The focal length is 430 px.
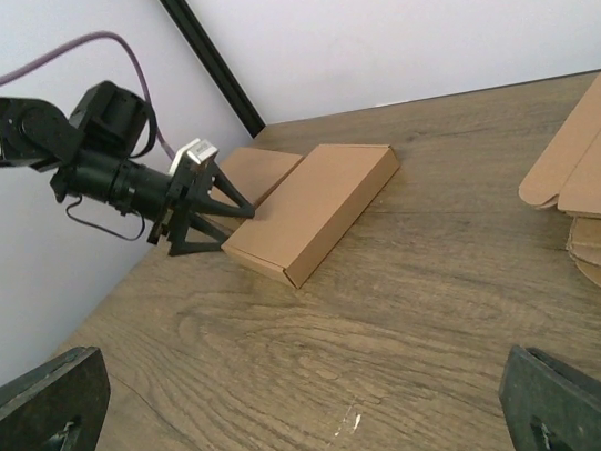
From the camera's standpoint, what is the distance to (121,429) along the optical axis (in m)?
0.44

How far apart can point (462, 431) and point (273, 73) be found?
684mm

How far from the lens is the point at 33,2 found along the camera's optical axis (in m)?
0.64

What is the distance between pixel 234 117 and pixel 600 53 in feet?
2.10

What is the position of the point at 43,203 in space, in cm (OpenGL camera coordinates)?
(-39.9, 3.4, -66.4)

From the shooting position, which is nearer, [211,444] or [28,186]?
[211,444]

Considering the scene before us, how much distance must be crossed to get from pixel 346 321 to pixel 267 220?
0.598ft

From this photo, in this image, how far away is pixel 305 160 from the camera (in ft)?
1.95

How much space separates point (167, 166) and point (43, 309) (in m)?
0.32

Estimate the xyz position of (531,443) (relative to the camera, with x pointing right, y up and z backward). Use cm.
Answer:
(4.8, -4.5, -8.9)

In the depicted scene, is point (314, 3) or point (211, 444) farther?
point (314, 3)

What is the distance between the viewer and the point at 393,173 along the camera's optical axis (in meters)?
0.52

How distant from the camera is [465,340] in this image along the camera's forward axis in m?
0.32

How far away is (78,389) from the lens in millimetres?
91

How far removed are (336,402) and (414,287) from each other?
4.67 inches

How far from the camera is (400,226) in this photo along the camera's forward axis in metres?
0.45

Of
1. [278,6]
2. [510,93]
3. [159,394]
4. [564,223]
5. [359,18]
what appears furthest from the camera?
[278,6]

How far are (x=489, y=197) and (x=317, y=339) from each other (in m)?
0.21

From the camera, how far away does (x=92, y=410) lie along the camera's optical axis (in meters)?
0.10

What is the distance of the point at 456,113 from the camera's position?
549 mm

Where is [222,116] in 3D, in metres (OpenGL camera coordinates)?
(-0.161, 0.225, -0.885)

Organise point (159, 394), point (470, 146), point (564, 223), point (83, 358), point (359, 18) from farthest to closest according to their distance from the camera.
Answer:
1. point (359, 18)
2. point (470, 146)
3. point (159, 394)
4. point (564, 223)
5. point (83, 358)

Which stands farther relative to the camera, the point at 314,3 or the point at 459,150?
the point at 314,3
